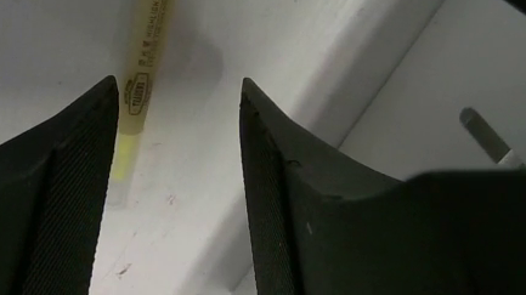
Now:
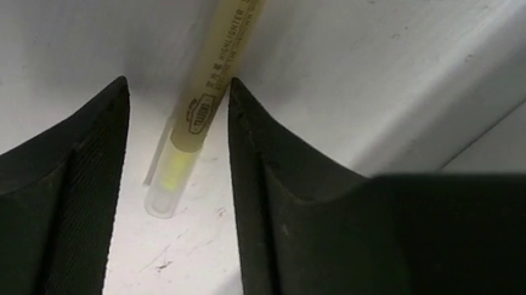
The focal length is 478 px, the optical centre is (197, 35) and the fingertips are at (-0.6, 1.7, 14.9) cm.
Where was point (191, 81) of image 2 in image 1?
[125, 63]
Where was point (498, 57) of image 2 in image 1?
[384, 8]
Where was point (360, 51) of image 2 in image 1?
[270, 17]
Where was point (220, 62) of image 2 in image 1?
[148, 39]
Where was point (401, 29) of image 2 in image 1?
out of view
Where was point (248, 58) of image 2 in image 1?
[172, 33]
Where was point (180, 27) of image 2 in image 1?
[108, 13]
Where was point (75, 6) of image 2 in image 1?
[8, 7]
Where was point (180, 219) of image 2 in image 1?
[133, 213]
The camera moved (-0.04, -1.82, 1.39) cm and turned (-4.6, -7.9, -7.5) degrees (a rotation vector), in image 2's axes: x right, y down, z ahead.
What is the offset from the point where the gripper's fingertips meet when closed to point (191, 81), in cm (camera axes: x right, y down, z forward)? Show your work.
Match in image 1: (125, 63)
Lens distortion: small
Corrected for the turn = (125, 63) rotated by (4.6, 7.9, 7.5) degrees = (191, 19)
Shift in y = 19 - 81 = -62 px
Pixels from centre = 19 - 35 = -16 px
Depth = (focal length * move down - pixels from centre * move ahead) / shift = (478 * (-1.82) - (-16) * 1.39) / (-62) = (-869.96 - (-22.24)) / (-62) = -847.72 / (-62) = 13.7 cm
Right of the camera = (x - centre x) * depth / focal length = (191 - 197) * 13.7 / 478 = -0.2 cm
Down from the camera = (y - centre y) * depth / focal length = (81 - 35) * 13.7 / 478 = 1.3 cm
Offset = (right, down, depth) - fingertips = (-0.2, 1.3, 13.7) - (-0.6, 1.7, 14.9) = (0.4, -0.4, -1.2) cm
Between the fingers? maybe
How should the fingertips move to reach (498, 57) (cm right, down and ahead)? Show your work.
Match in image 1: (384, 8)
Lens distortion: small
Corrected for the turn = (384, 8) rotated by (4.6, 7.9, 7.5) degrees = (471, -3)
Shift in y = -3 - 57 = -60 px
Pixels from centre = -3 - 35 = -38 px
Depth = (focal length * move down - pixels from centre * move ahead) / shift = (478 * (-1.82) - (-38) * 1.39) / (-60) = (-869.96 - (-52.82)) / (-60) = -817.14 / (-60) = 13.6 cm
Right of the camera = (x - centre x) * depth / focal length = (498 - 197) * 13.6 / 478 = 8.6 cm
Down from the camera = (y - centre y) * depth / focal length = (57 - 35) * 13.6 / 478 = 0.6 cm
Offset = (right, down, depth) - fingertips = (8.6, 0.6, 13.6) - (-0.6, 1.7, 14.9) = (9.2, -1.1, -1.3) cm
Between the fingers? no
